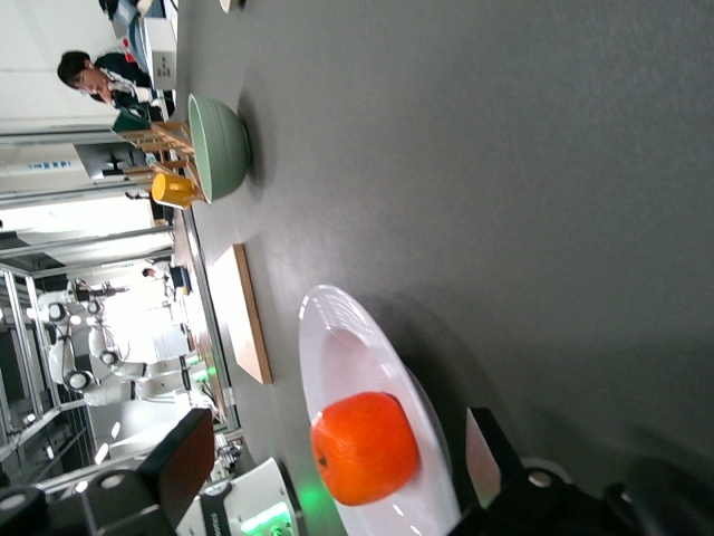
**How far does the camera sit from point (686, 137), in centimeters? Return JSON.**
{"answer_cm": 11.3}

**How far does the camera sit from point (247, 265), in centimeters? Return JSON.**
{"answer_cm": 71.3}

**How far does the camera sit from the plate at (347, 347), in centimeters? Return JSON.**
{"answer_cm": 32.1}

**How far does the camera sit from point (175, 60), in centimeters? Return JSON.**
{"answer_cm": 111.2}

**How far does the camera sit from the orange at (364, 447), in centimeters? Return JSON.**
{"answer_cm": 25.7}

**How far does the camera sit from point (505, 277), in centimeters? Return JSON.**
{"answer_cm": 18.3}

